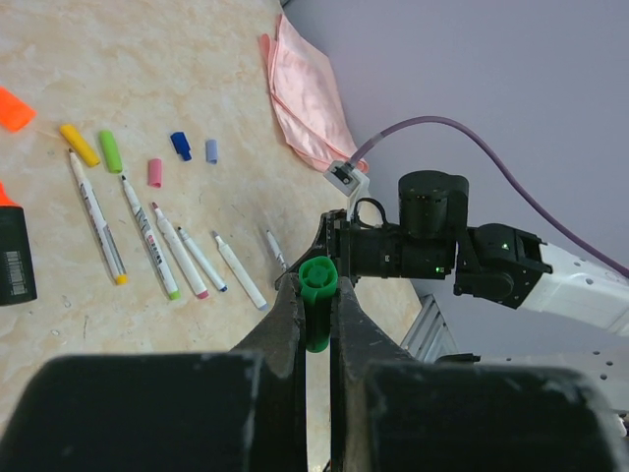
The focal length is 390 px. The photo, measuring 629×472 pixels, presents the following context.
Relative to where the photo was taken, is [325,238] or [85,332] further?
[325,238]

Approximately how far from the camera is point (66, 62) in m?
0.38

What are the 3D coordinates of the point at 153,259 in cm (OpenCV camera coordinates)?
(-16.4, 2.2, 37.8)

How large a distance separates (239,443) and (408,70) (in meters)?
0.82

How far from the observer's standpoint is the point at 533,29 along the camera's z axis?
2.083ft

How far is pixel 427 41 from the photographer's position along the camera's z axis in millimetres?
721

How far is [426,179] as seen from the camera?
0.39 meters

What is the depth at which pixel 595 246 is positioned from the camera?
2.250 feet

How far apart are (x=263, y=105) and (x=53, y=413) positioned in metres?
0.63

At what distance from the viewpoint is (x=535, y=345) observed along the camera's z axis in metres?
0.80

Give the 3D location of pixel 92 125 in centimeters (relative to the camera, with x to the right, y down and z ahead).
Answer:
(-22.6, -11.1, 37.8)

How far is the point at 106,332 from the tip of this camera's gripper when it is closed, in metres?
0.26

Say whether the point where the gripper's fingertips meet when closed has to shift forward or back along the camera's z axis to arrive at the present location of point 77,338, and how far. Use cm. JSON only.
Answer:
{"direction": "forward", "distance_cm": 16.0}

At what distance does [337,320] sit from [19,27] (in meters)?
0.44

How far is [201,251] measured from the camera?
1.415ft

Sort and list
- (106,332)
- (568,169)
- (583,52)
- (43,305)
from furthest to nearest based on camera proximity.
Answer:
(568,169) → (583,52) → (106,332) → (43,305)

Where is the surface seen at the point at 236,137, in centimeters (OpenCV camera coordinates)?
(-11.7, -14.0, 53.8)

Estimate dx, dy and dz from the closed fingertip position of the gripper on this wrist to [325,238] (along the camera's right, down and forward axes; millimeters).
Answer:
(6, -17, 296)

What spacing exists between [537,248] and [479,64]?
1.435 feet

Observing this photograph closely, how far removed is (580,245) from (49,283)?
0.79 m

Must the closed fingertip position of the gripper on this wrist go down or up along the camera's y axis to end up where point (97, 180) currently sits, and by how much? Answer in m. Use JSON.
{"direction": "up", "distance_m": 0.073}

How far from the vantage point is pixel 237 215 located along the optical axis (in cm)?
49.2

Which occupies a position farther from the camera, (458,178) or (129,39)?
(129,39)

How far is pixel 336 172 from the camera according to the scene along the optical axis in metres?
0.44

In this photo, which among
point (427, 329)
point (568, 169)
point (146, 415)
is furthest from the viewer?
point (427, 329)

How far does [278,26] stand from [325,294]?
73.8 centimetres

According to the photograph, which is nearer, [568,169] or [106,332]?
[106,332]
